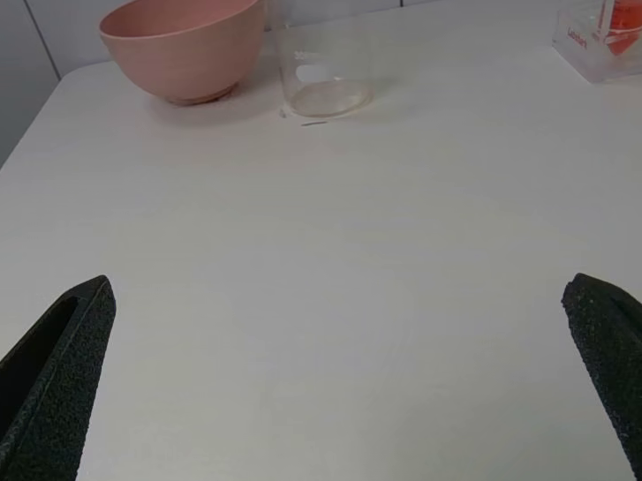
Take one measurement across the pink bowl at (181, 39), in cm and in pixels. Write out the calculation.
Actual span ≈ 12.7 cm
Edge pixels: (109, 50), (260, 50)
Span in pixels = 260 − 109 = 151 px
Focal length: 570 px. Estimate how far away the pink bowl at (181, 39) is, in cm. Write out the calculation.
Distance from the camera = focal length × actual span / span in pixels = 570 × 12.7 / 151 = 47.9 cm
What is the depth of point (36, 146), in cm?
50.7
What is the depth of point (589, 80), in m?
0.423
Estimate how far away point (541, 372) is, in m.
0.257
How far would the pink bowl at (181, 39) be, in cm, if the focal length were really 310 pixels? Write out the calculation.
Distance from the camera = focal length × actual span / span in pixels = 310 × 12.7 / 151 = 26.1 cm
